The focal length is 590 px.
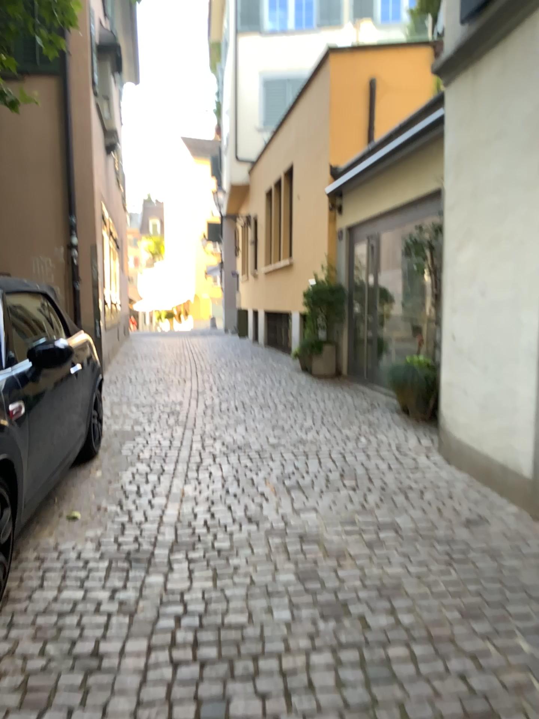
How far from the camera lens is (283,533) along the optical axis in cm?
324

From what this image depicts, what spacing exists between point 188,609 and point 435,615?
1008 mm

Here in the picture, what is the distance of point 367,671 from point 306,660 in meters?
0.22

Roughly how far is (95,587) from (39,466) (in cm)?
84

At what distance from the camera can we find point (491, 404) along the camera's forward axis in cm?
381

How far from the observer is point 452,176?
171 inches

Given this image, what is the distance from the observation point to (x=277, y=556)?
2965 millimetres

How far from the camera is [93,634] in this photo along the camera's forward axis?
2287 mm

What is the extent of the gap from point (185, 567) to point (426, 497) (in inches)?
65.3

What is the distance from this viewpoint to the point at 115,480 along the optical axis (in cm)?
419

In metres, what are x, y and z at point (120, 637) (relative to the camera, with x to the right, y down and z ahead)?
(-0.57, 1.09, 2.28)

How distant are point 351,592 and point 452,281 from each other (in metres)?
2.60

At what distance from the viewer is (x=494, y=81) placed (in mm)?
3676

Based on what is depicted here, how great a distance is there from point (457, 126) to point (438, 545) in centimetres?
286

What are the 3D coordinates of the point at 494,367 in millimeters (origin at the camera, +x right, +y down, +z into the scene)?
(1426, 103, 3758)

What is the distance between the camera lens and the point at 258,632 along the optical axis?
2.30 metres

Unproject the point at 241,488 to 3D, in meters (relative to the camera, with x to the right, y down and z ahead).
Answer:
(-0.18, 0.93, 4.02)

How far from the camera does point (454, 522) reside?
3338 millimetres
